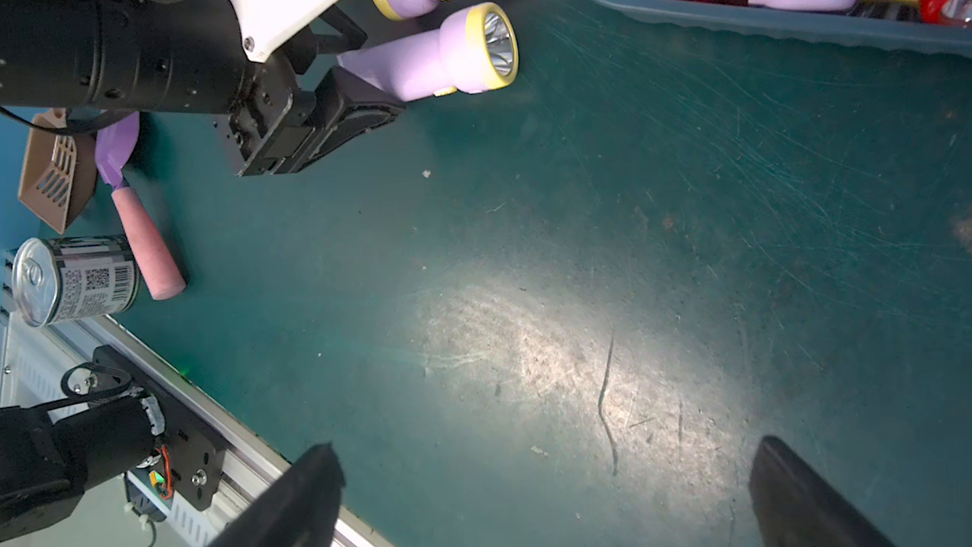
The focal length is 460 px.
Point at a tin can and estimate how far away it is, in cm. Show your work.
Position in the image: (75, 278)
Endpoints: (67, 238), (81, 317)
Apparent size = √((81 - 67)² + (317 - 238)²) = 80 px
Real size ≈ 7.0 cm
Distance = focal length × real size / apparent size = 460 × 7.0 / 80 = 40.2 cm
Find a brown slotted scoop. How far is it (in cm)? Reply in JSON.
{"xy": [55, 175], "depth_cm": 48.8}
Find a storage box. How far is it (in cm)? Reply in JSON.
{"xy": [798, 20], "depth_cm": 17.8}
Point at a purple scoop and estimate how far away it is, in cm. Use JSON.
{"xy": [138, 225], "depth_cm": 41.5}
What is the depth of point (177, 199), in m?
0.43
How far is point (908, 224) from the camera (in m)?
0.22
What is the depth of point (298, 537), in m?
0.08
